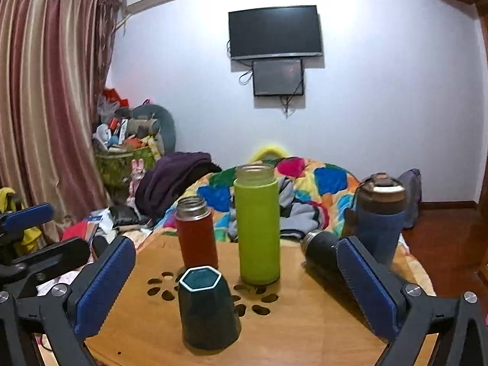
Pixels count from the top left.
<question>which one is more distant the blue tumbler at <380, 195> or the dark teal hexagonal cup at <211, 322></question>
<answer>the blue tumbler</answer>
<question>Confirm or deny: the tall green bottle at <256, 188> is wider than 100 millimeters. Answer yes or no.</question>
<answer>no</answer>
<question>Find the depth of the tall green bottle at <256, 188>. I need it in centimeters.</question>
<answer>31 centimeters</answer>
